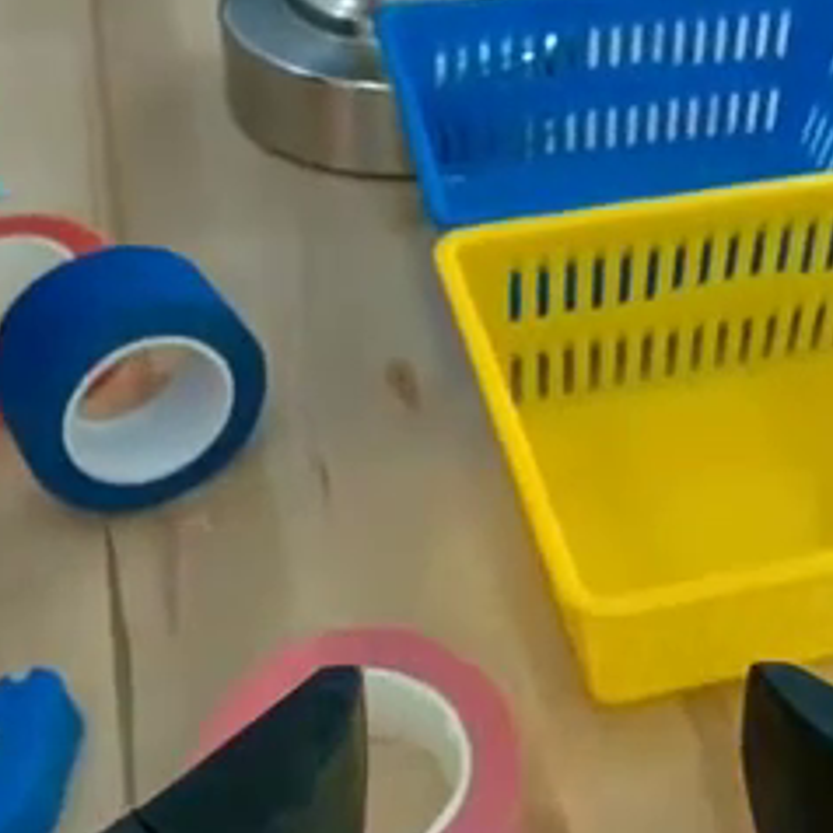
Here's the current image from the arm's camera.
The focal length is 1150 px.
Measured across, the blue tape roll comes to 0.06 metres.
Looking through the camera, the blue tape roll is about 0.25 metres away.
